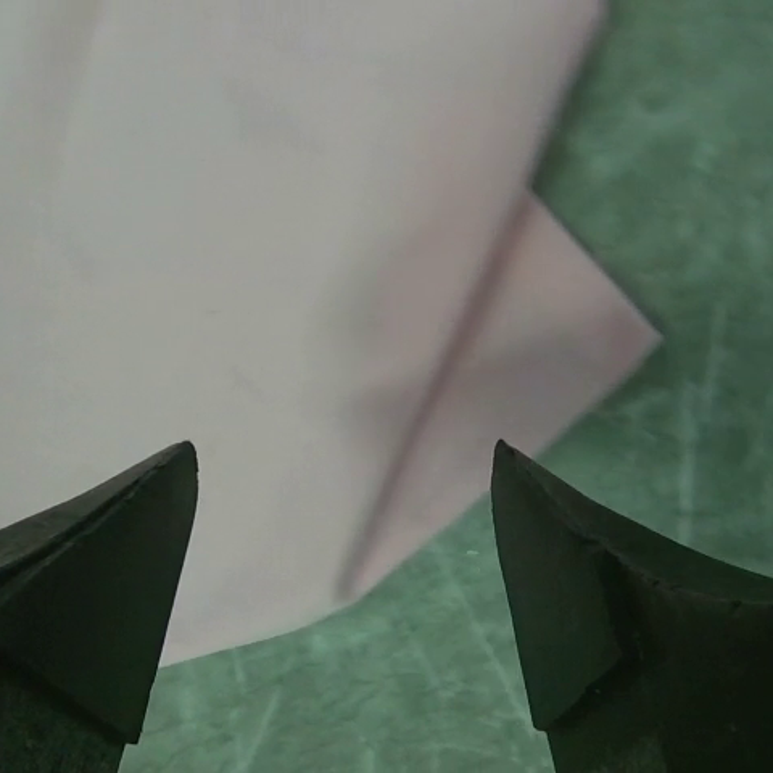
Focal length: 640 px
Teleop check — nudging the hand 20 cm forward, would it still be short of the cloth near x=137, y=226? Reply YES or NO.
NO

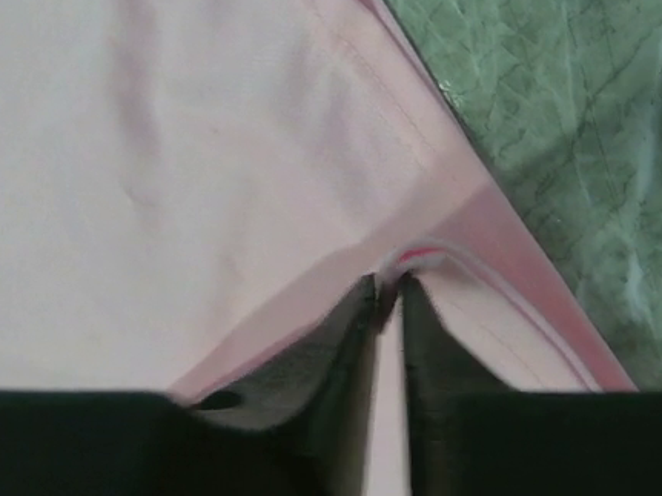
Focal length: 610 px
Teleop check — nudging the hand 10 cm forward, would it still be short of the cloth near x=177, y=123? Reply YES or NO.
NO

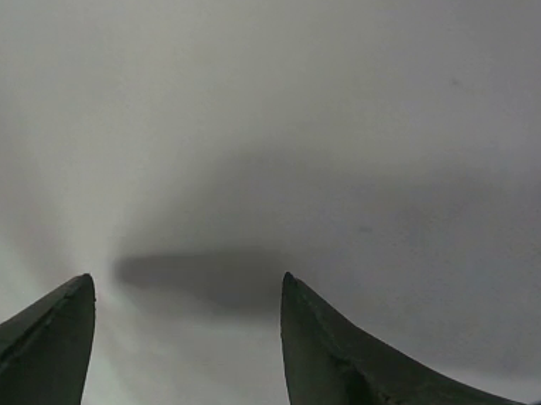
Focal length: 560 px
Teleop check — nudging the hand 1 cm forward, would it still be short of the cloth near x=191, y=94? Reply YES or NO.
YES

